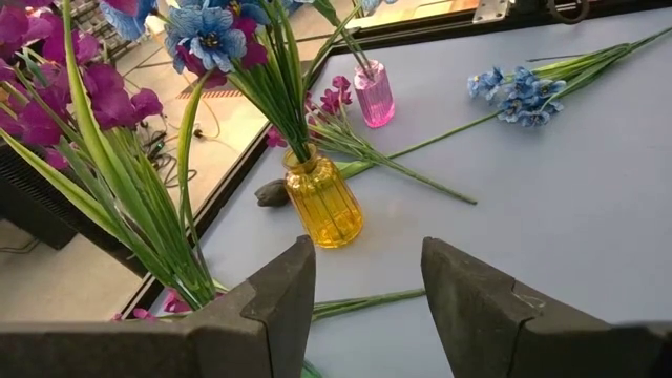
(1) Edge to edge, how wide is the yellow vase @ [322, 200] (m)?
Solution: Approximately 0.056m.
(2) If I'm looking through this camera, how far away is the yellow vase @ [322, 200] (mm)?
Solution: It's roughly 333mm from the lens.
